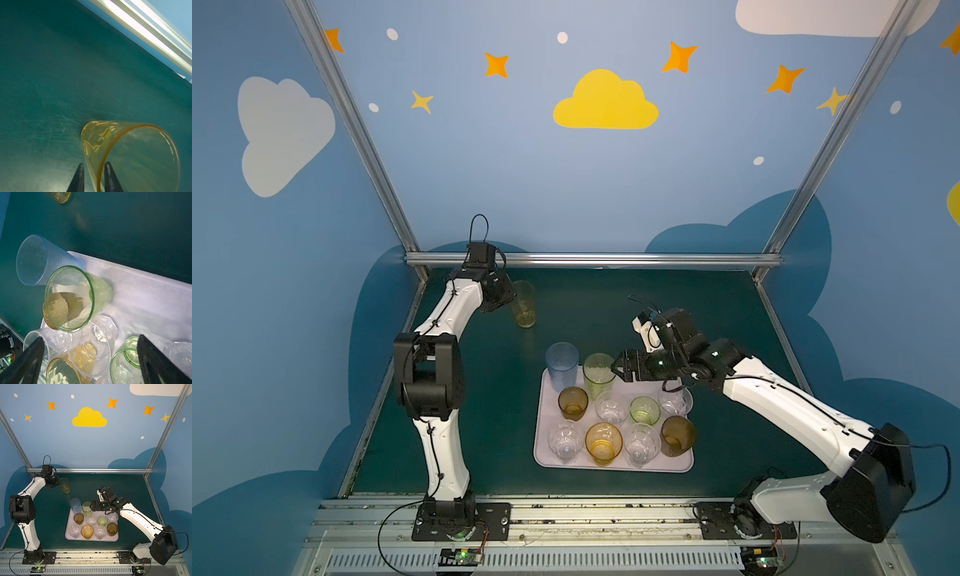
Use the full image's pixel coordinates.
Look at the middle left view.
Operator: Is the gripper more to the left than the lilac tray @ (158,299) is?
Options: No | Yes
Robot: Yes
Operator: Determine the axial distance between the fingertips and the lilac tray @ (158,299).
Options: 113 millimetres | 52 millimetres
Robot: 113 millimetres
